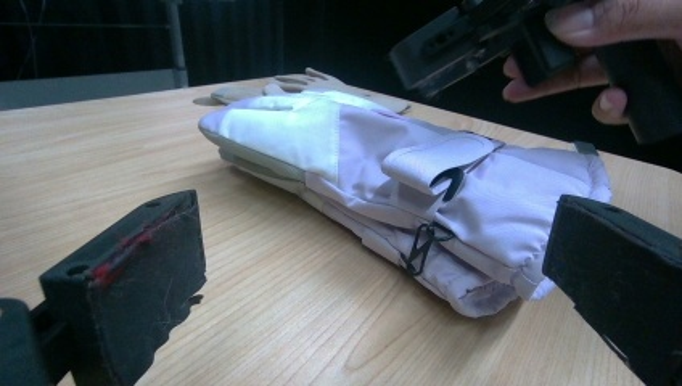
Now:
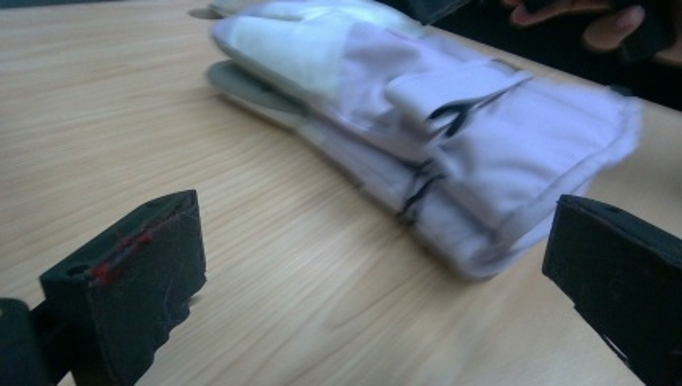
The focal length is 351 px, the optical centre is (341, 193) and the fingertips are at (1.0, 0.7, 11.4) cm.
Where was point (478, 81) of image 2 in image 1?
[463, 149]
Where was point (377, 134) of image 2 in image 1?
[378, 204]
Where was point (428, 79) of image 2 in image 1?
[421, 152]
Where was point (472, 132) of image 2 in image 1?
[467, 195]
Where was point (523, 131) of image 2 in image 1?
[512, 189]
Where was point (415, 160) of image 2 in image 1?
[417, 225]
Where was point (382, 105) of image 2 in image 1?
[380, 178]
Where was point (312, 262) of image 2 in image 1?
[325, 312]
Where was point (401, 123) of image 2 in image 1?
[400, 192]
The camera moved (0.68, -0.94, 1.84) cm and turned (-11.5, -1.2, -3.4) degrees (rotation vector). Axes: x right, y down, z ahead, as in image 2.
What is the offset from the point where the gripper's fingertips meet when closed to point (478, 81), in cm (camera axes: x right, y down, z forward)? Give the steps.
In image 1: (463, 149)
Lens distortion: small
With the camera's turn undone = (463, 149) rotated by (11.5, 1.2, 3.4) degrees = (482, 82)
Disparity in x = 482 - 478 = 4 px, too small to triangulate
Estimated depth ≈ 17.3 cm
Right of the camera = (x - centre x) × depth / focal length = (478 - 341) × 17.3 / 351 = 6.8 cm
Down from the camera = (y - centre y) × depth / focal length = (81 - 193) × 17.3 / 351 = -5.5 cm
Offset = (right, down, depth) - fingertips = (6.8, -5.5, 17.3) - (1.0, 0.7, 11.4) = (5.8, -6.2, 5.9) cm
Between the fingers? no
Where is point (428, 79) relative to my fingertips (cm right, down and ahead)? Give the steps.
In image 1: (421, 152)
Lens distortion: small
With the camera's turn undone = (421, 152) rotated by (11.5, 1.2, 3.4) degrees = (437, 83)
Disparity in x = 437 - 428 = 9 px, too small to triangulate
Estimated depth ≈ 17.0 cm
Right of the camera = (x - centre x) × depth / focal length = (428 - 341) × 17.0 / 351 = 4.2 cm
Down from the camera = (y - centre y) × depth / focal length = (79 - 193) × 17.0 / 351 = -5.5 cm
Offset = (right, down, depth) - fingertips = (4.2, -5.5, 17.0) - (1.0, 0.7, 11.4) = (3.2, -6.2, 5.6) cm
Between the fingers? no
